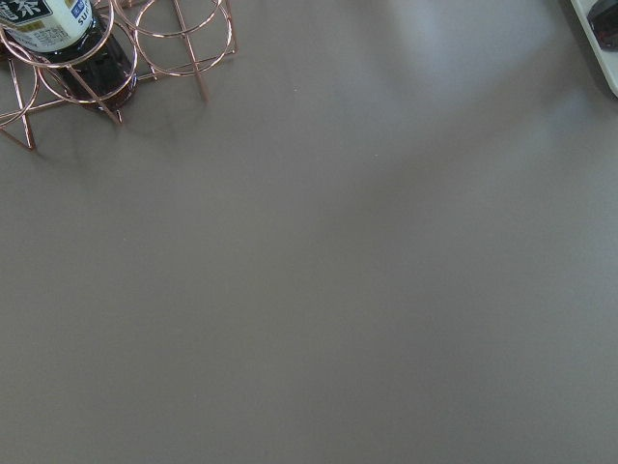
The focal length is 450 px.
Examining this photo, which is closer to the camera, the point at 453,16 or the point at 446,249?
the point at 446,249

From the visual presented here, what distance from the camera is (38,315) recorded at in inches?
16.21

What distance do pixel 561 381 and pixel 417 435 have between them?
153 mm

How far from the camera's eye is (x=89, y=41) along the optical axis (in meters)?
0.356

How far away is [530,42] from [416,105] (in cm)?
15.5

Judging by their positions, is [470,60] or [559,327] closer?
[559,327]

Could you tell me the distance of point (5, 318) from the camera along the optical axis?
1.343 feet

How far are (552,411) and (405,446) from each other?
0.491 ft

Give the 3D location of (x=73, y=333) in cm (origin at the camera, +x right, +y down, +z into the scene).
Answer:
(-21.6, 9.1, 41.2)

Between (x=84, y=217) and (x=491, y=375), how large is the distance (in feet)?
1.381

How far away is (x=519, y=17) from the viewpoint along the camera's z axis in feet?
1.645

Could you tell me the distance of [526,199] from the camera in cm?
46.7

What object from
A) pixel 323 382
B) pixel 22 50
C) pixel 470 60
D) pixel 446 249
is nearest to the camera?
pixel 22 50

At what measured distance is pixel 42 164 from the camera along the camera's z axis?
436 millimetres

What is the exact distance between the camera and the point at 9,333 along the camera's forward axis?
0.407 meters

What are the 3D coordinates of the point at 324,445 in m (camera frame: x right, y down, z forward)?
(0.014, 0.193, 0.413)

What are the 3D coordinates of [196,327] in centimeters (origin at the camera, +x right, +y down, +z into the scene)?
(-10.6, 8.7, 42.1)

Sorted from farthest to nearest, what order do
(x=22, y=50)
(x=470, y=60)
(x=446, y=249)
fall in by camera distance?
(x=470, y=60) → (x=446, y=249) → (x=22, y=50)

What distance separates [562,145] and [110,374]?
20.02 inches

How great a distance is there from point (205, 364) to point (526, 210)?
35.6cm

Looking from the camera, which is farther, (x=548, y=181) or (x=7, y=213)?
(x=548, y=181)

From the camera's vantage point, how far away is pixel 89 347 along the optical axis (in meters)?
0.411

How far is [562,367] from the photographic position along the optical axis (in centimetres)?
44.1
